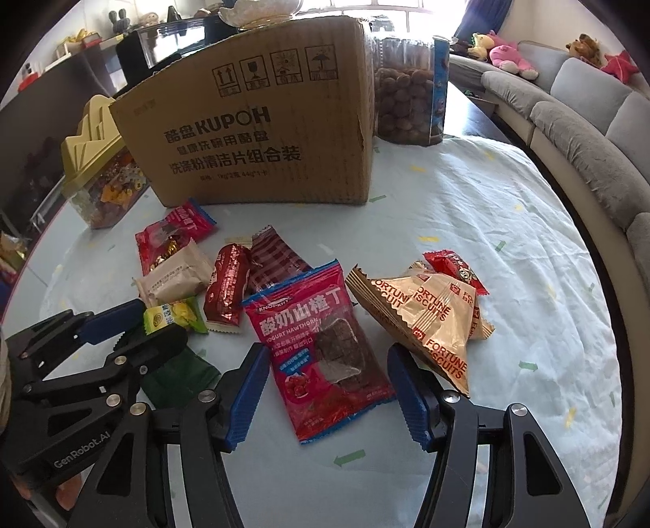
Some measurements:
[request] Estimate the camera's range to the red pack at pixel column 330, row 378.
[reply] 11.2 cm
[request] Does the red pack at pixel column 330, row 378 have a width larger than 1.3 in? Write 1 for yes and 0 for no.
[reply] 1
